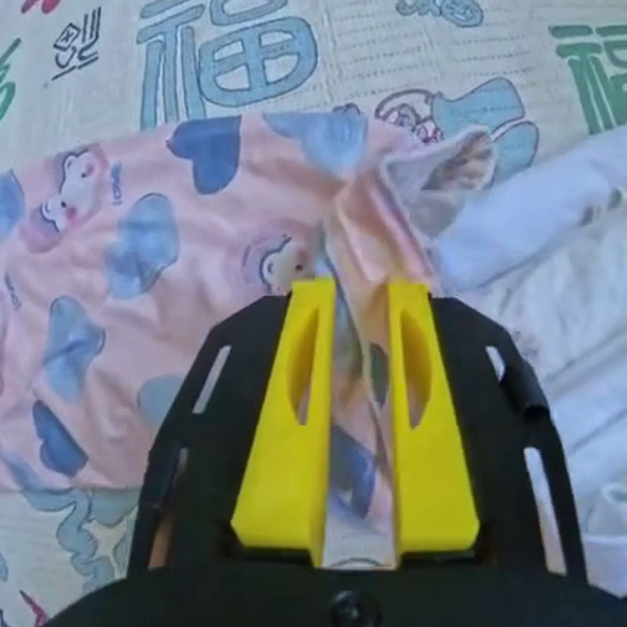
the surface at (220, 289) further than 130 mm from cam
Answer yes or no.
yes
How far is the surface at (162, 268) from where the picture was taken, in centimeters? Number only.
21.8
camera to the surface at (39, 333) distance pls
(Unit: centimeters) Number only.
23.7
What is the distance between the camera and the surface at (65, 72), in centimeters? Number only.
24.2
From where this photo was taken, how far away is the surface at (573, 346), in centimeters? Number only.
12.5
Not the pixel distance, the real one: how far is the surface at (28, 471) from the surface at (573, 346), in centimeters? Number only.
32.6
